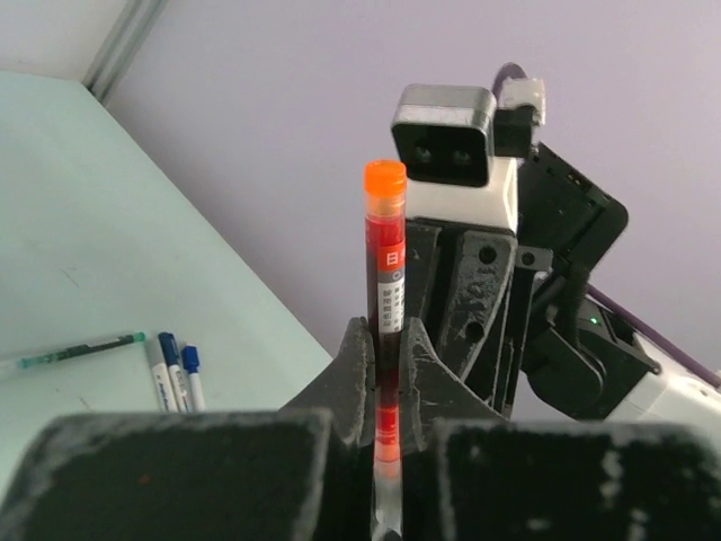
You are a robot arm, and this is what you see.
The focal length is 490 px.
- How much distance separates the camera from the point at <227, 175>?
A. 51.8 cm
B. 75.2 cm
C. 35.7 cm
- B.
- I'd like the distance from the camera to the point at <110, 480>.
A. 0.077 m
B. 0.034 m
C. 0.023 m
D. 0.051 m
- B.
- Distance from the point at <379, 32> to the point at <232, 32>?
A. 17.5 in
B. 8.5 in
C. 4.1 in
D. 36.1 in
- B.
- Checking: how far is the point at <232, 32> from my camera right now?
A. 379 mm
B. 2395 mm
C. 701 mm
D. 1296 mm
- C.
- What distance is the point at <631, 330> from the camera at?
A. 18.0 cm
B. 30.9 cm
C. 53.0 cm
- B.
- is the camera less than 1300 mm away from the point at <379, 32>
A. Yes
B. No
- A.
